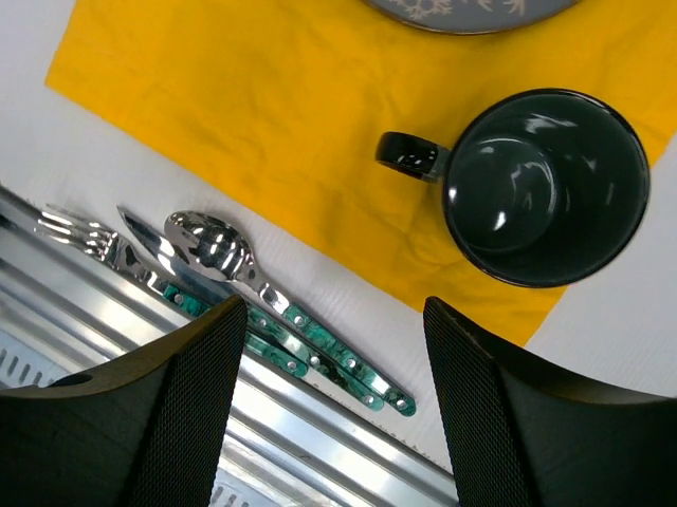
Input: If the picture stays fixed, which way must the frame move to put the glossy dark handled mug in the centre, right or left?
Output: right
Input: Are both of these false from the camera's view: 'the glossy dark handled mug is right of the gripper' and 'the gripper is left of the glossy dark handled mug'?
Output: no
